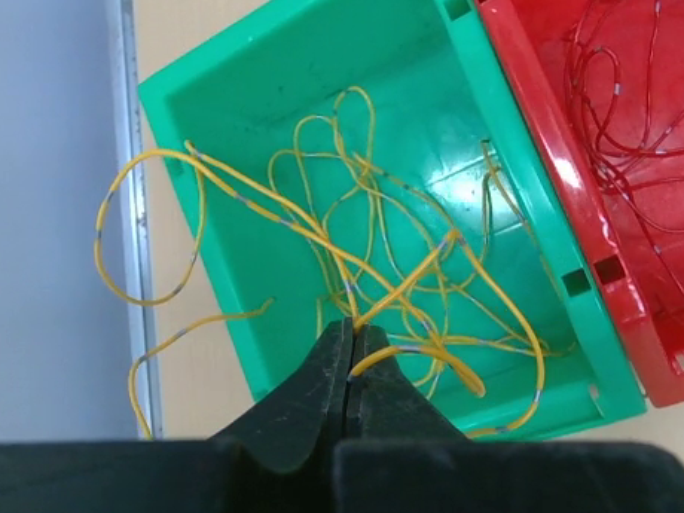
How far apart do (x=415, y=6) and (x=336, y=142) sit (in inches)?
2.86

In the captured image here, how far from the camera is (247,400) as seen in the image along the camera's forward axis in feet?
0.98

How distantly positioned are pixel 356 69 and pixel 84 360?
22.5 centimetres

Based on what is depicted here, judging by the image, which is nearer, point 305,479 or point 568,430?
point 305,479

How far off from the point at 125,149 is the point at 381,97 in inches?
6.38

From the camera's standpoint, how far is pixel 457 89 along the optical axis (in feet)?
0.82

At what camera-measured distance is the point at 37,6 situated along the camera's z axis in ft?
1.07

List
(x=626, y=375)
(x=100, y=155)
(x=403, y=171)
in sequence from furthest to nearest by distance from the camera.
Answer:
(x=100, y=155) > (x=403, y=171) > (x=626, y=375)

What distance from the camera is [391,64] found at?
25.5 centimetres

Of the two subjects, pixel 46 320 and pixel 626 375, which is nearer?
pixel 626 375

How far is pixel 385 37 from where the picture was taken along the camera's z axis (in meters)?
0.23

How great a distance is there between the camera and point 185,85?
219 millimetres

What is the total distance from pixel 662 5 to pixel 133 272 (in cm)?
29.3

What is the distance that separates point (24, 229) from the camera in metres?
0.31

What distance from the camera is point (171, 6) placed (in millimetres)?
309

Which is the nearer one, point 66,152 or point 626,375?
point 626,375

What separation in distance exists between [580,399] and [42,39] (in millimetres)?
324

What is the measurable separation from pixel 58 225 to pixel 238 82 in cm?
16.0

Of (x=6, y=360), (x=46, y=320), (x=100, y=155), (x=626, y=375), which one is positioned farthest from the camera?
(x=100, y=155)

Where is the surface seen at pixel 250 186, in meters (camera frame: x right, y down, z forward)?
(-0.037, -0.028, 0.242)

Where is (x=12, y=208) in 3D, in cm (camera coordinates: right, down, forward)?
(-16.7, -2.4, 30.6)

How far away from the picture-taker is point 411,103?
259 millimetres

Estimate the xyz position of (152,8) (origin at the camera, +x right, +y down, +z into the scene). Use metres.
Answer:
(-0.099, -0.130, 0.314)
